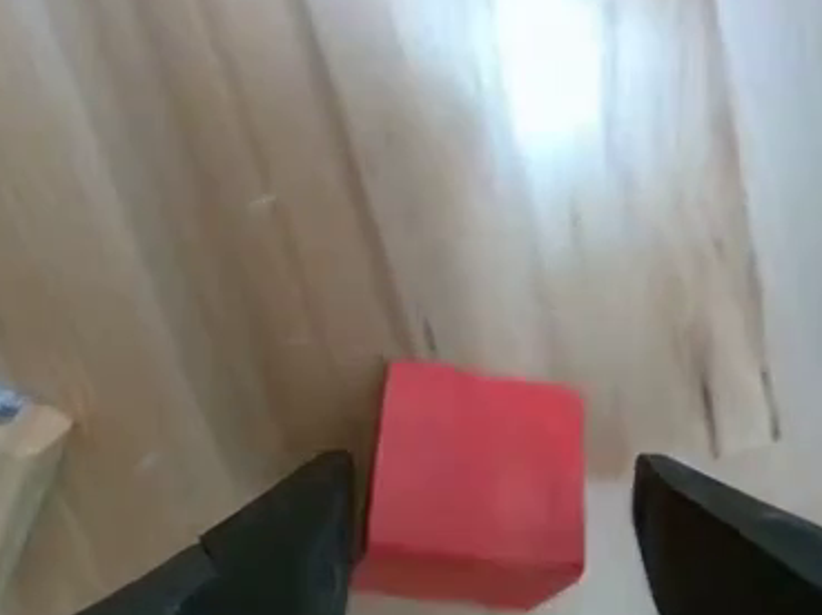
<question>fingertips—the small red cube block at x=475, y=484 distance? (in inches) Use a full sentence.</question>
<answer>Right now, the small red cube block at x=475, y=484 is 0.4 inches from the gripper tips.</answer>
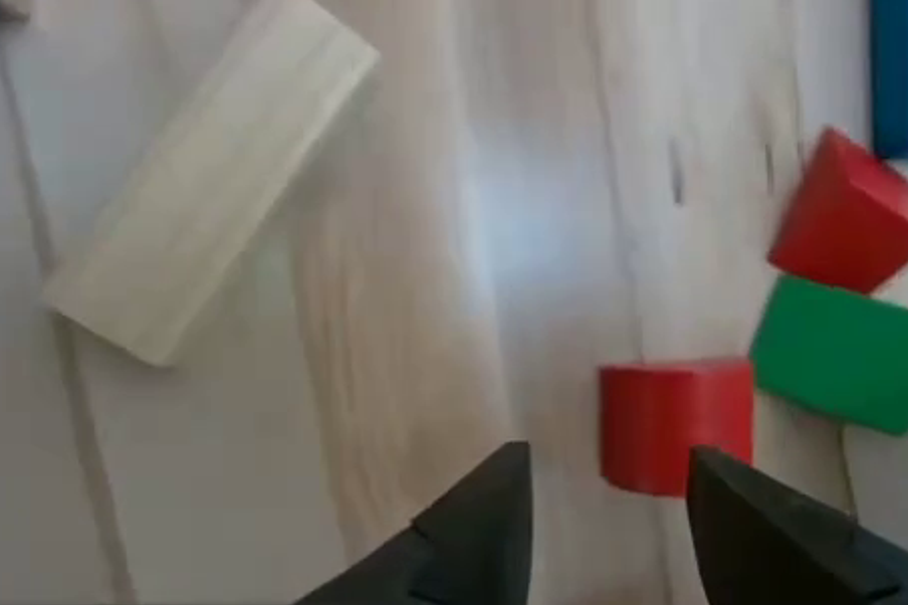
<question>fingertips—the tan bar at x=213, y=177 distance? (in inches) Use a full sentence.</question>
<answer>Right now, the tan bar at x=213, y=177 is 3.7 inches from the gripper tips.</answer>
